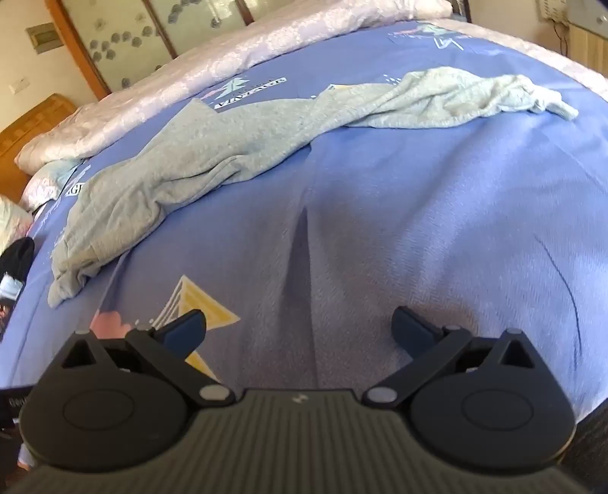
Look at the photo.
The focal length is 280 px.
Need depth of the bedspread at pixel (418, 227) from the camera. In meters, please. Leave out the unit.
0.172
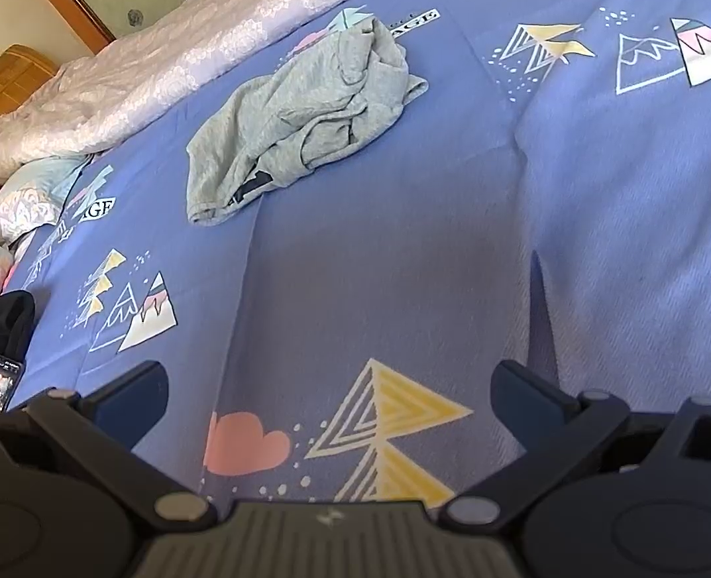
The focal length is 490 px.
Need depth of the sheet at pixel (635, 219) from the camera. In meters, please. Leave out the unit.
0.246
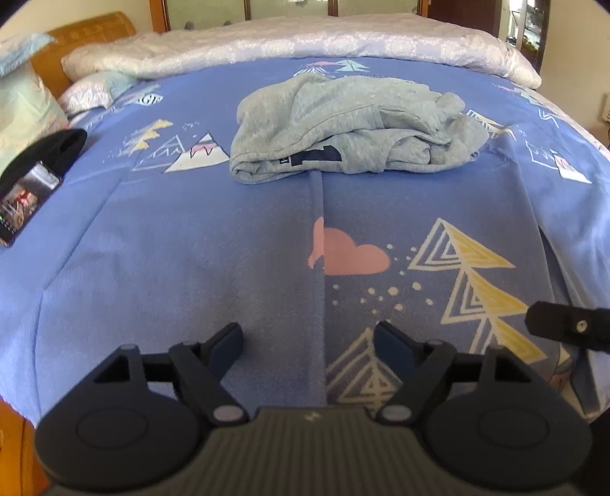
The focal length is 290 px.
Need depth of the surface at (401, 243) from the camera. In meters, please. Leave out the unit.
0.201
